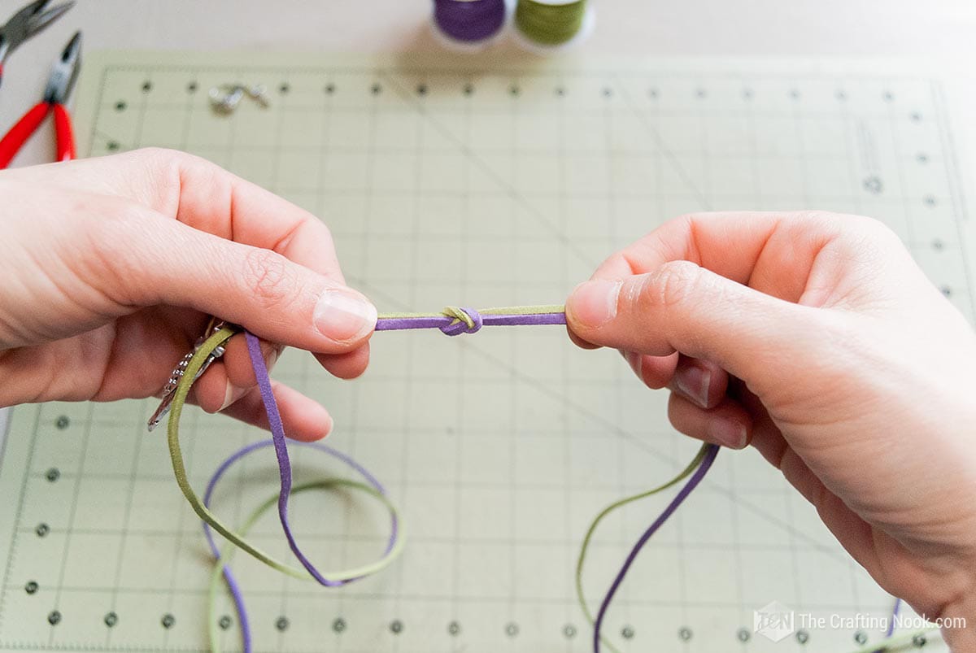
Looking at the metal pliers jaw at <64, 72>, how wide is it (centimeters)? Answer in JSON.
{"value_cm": 1.2}

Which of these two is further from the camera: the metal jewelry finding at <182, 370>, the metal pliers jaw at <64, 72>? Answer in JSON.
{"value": "metal pliers jaw"}

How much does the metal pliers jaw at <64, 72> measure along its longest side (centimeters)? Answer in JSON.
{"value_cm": 3.3}

